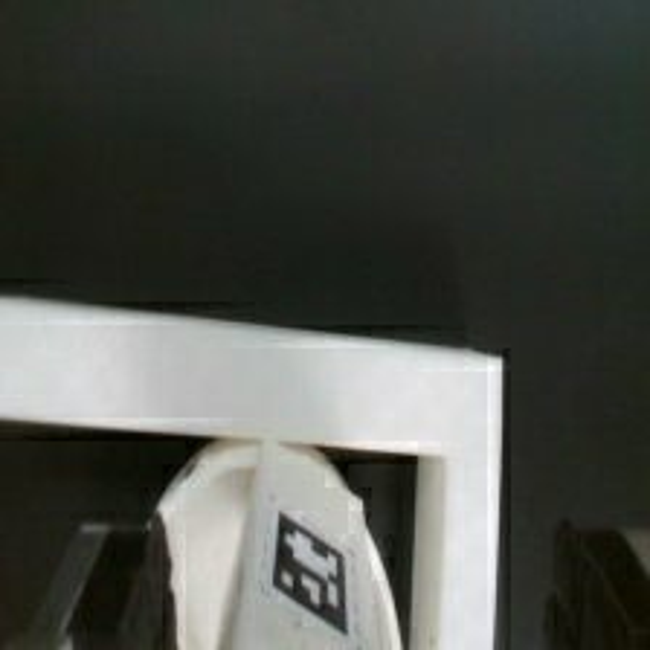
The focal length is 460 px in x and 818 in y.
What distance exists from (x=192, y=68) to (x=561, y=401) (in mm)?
167

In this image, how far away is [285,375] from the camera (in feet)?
0.481

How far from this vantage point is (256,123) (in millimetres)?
175

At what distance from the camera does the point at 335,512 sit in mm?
139

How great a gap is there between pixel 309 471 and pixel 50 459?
9.6cm

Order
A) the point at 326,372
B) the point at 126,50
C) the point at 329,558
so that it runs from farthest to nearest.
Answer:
the point at 126,50, the point at 326,372, the point at 329,558

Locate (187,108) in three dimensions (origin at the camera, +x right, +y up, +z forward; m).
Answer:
(-0.053, 0.044, 0.172)

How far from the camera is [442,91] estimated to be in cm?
18.5

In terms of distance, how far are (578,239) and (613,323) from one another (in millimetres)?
26

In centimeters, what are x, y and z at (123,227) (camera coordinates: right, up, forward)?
(-7.6, 1.9, 16.9)

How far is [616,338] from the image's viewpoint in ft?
0.645

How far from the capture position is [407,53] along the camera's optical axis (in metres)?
0.183

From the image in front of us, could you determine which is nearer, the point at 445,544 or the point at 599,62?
the point at 445,544

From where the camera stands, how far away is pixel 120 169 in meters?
0.169

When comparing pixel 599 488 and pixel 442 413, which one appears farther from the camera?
pixel 599 488

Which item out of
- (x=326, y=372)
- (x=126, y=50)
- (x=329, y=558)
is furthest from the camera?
(x=126, y=50)

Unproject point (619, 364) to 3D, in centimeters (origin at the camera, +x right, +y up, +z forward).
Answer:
(12.4, -1.1, 19.7)

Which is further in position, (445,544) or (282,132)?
(282,132)

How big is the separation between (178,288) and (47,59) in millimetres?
65

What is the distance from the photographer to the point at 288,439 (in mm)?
148

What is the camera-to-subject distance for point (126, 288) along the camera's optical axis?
0.555 ft

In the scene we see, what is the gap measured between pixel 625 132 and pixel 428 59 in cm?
8.9

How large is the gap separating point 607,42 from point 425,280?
98 mm
